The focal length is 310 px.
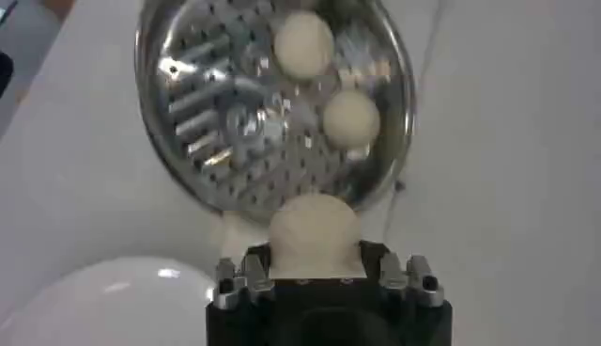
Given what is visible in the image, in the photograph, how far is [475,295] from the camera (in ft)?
2.169

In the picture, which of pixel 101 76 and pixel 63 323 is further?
pixel 101 76

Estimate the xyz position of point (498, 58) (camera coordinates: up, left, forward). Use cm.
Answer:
(27.6, -45.6, 70.5)

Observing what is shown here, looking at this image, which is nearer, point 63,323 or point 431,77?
point 63,323

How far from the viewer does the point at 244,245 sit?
48.1cm

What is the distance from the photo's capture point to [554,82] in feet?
2.508

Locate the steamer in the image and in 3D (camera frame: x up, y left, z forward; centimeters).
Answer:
[217,104], at (8.0, 9.5, 33.9)

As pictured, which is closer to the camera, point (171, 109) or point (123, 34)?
point (171, 109)

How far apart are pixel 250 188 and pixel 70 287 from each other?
0.843 ft

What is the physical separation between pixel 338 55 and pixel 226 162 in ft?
0.683

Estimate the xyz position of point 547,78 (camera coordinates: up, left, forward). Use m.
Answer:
(0.247, -0.613, 0.756)

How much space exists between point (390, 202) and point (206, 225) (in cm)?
34.8

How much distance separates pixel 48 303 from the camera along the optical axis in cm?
36.2

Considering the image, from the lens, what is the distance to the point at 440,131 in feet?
2.108

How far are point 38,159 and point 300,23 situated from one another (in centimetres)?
37.1

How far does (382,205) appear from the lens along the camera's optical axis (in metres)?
0.593

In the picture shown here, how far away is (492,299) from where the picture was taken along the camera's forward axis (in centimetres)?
67.6

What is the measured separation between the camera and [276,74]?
0.370 metres
